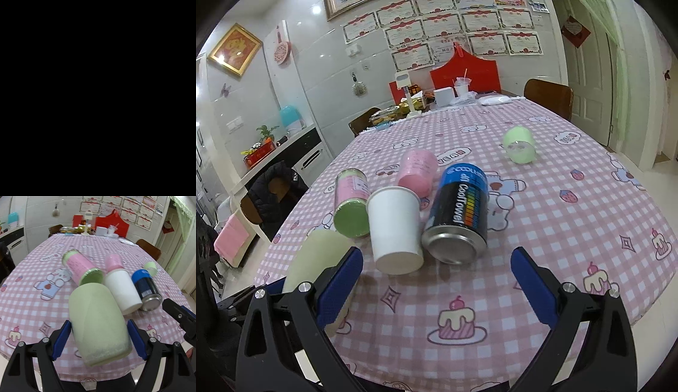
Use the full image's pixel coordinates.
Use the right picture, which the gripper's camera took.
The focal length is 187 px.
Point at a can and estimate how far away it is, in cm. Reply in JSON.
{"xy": [458, 217], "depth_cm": 16.8}
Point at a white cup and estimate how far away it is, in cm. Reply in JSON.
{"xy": [394, 229], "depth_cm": 18.9}
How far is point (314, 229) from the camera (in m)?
0.32
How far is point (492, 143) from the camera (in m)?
0.41
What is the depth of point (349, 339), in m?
0.14
